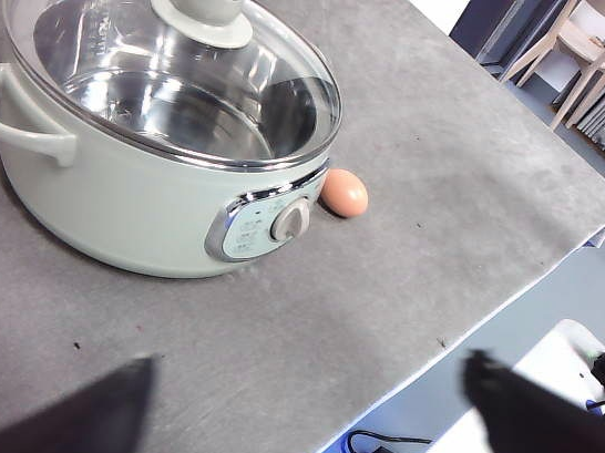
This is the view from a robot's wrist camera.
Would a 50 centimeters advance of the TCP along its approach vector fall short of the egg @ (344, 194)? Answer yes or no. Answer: No
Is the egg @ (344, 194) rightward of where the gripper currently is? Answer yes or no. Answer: Yes
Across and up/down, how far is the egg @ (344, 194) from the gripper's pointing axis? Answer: Right 3.4 centimeters / down 4.1 centimeters
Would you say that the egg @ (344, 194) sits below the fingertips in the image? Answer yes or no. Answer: No
